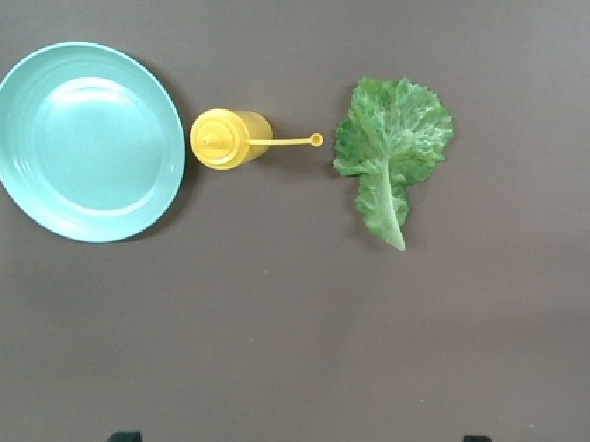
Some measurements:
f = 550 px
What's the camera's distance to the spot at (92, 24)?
574 millimeters
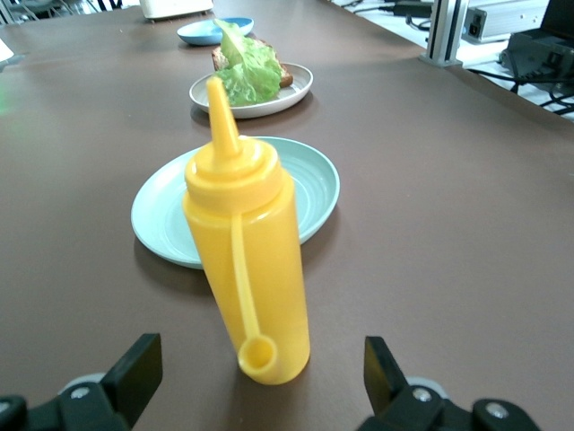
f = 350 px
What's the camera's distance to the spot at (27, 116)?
608 millimeters
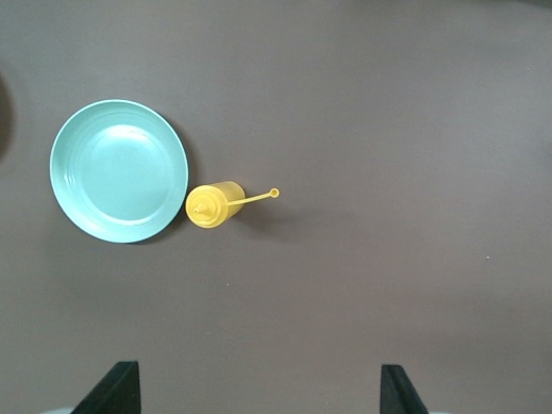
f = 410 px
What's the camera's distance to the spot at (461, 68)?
558 millimeters
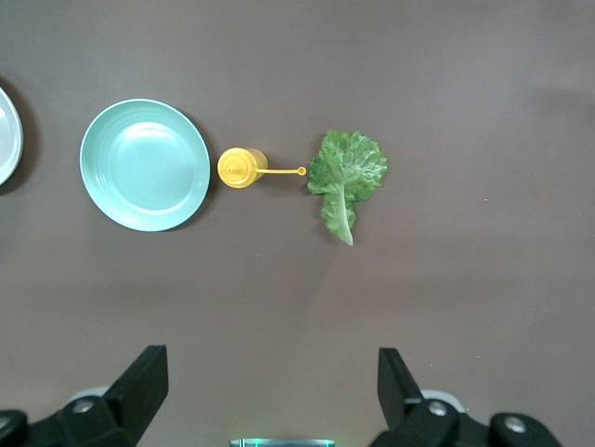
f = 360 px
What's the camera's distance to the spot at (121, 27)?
528 millimeters
